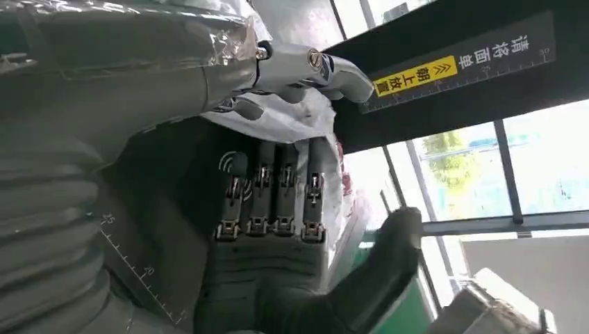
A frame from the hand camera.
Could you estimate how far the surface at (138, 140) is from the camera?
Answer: Roughly 193 mm
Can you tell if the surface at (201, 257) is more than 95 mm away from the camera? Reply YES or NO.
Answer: YES
